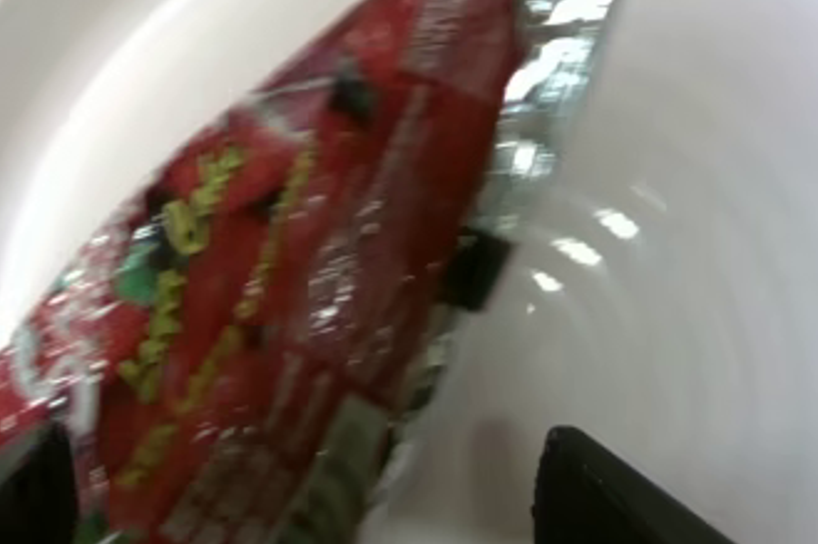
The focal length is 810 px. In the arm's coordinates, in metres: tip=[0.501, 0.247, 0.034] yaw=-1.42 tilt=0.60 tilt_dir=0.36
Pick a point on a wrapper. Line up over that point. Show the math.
Wrapper: pixel (227, 349)
Where the gripper would land: (315, 447)
Gap right in the picture ≈ -0.012 m
Gap up in the picture ≈ 0.013 m
Picture right, in the arm's axes = (cos(yaw), sin(yaw)) = (cos(-1.42), sin(-1.42)) = (0.150, -0.989)
Picture up, in the arm's axes = (-sin(yaw), cos(yaw)) = (0.989, 0.150)
Move = gap right · picture right + gap up · picture up = -0.012 · (0.150, -0.989) + 0.013 · (0.989, 0.150) = (0.011, 0.014) m
New position = tip + move = (0.501, 0.247) + (0.011, 0.014) = (0.512, 0.261) m
Length of the move = √(0.011² + 0.014²) = 0.018 m
Already lined up (within 0.02 m)? 0.018 < 0.02, so yes
